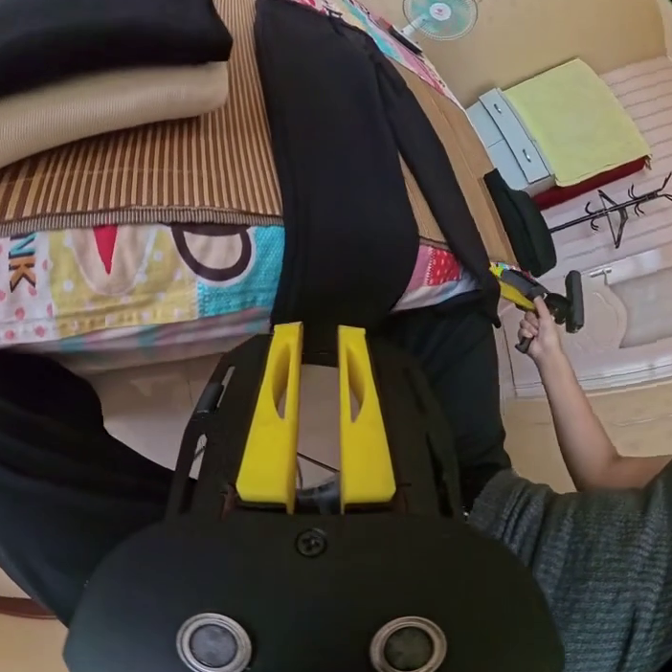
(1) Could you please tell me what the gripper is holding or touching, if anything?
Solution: The gripper's jaws are open and not clearly holding anything, though black fabric lies just beyond their tips.
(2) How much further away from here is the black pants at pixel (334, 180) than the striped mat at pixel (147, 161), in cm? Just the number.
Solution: 10.9
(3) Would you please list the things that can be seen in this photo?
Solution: In view are black clothing, folded fabric items, a brown striped mat, a colorful patterned bed cover, a fan, a drawer unit with a yellow-green cover, a black rack with hooks, a person, and yellow and black gripping devices.
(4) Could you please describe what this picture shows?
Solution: A gripper with yellow fingers is in front of a bed where black clothing is laid out on a brown striped mat, while a person in a gray top holds another yellow and black device to the right.
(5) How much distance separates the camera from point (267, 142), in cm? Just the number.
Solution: 25.9
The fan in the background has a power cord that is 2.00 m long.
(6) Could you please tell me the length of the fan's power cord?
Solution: 2.00 m
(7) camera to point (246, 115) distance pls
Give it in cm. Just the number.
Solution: 25.0
